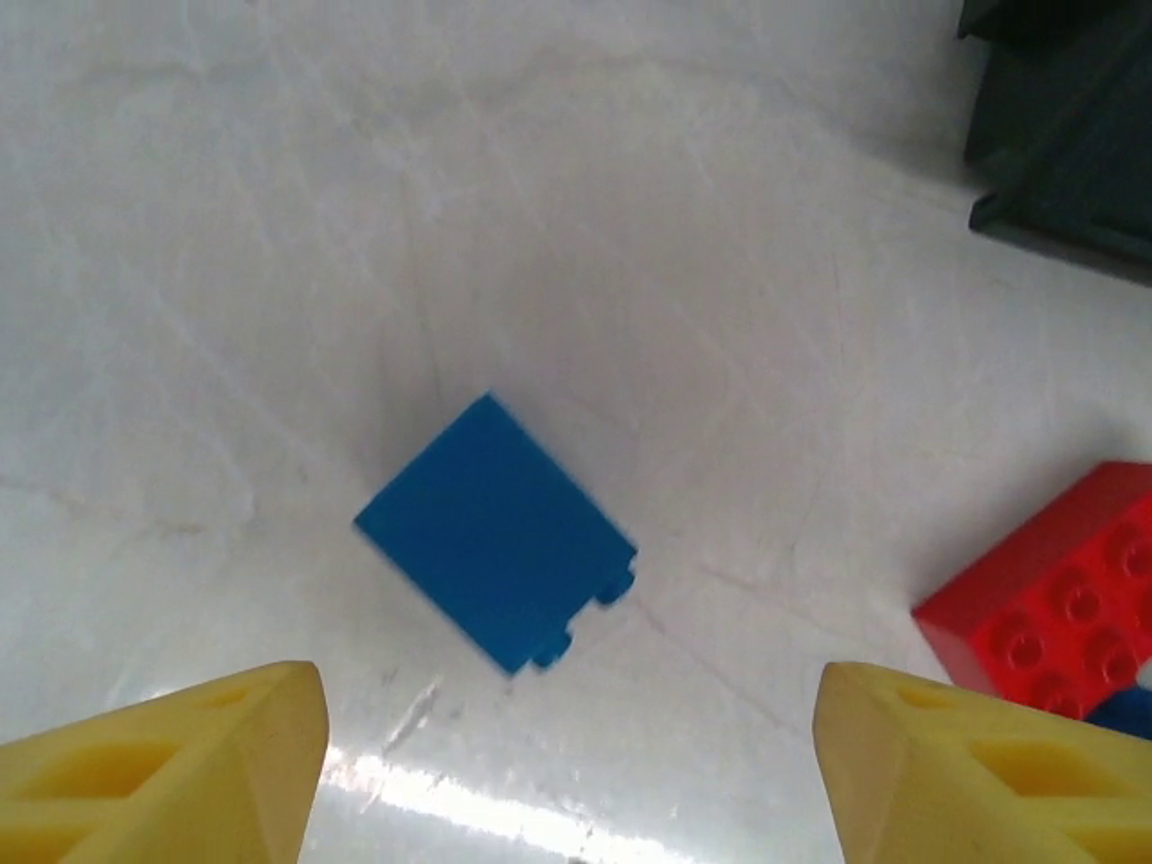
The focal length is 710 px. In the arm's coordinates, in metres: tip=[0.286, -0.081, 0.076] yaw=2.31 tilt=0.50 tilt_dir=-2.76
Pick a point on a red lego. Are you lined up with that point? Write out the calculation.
Red lego: at (1041, 625)
Where the gripper would land: (540, 642)
Gap right in the picture ≈ 0.108 m
Gap up in the picture ≈ -0.006 m (as if seen from straight overhead; perspective puts the point's pixel above the landing spot)
Picture right, in the arm's axes = (cos(yaw), sin(yaw)) = (cos(2.31), sin(2.31)) = (-0.674, 0.739)
Picture up, in the arm's axes = (-sin(yaw), cos(yaw)) = (-0.739, -0.674)
Move = gap right · picture right + gap up · picture up = 0.108 · (-0.674, 0.739) + (-0.006) · (-0.739, -0.674) = (-0.068, 0.084) m
New position = tip + move = (0.286, -0.081) + (-0.068, 0.084) = (0.218, 0.003) m
Distance to move = √((-0.068)² + 0.084²) = 0.108 m
Lined up (within 0.02 m)? 0.108 ≥ 0.02, so no
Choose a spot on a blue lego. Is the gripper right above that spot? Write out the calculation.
Blue lego: at (486, 522)
Where the gripper would land: (540, 642)
Gap right in the picture ≈ -0.009 m
Gap up in the picture ≈ 0.021 m
Picture right, in the arm's axes = (cos(yaw), sin(yaw)) = (cos(2.31), sin(2.31)) = (-0.674, 0.739)
Picture up, in the arm's axes = (-sin(yaw), cos(yaw)) = (-0.739, -0.674)
Move = gap right · picture right + gap up · picture up = -0.009 · (-0.674, 0.739) + 0.021 · (-0.739, -0.674) = (-0.009, -0.021) m
New position = tip + move = (0.286, -0.081) + (-0.009, -0.021) = (0.277, -0.102) m
Distance to move = √((-0.009)² + (-0.021)²) = 0.023 m
Lined up (within 0.02 m)? 0.023 ≥ 0.02, so no
